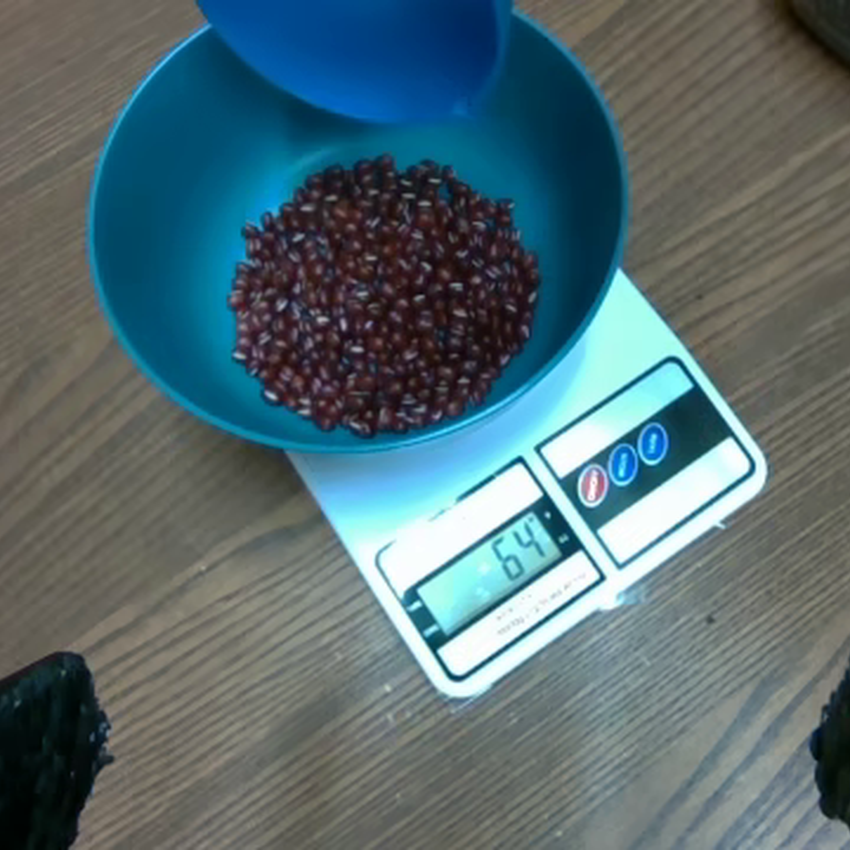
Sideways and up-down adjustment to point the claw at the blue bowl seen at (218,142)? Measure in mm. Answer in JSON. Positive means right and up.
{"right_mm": -94, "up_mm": 42}
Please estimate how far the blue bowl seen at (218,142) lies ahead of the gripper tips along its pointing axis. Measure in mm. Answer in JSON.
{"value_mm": 227}
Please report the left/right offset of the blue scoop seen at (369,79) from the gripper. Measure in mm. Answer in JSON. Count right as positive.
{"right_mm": -36}
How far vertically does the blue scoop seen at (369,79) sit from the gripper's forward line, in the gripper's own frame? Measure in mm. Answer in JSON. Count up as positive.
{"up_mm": 64}
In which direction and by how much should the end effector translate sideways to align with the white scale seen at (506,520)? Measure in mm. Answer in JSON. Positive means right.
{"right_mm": 12}
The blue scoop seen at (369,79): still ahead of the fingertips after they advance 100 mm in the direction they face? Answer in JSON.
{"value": true}
